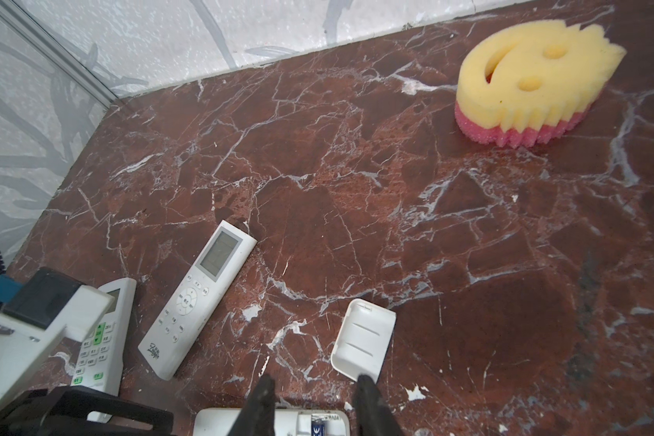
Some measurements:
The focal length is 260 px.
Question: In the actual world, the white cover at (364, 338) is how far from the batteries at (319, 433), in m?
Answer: 0.070

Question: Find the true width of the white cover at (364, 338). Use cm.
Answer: 3.9

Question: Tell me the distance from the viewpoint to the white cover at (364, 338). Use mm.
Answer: 210

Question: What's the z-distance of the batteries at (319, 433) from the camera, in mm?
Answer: 190

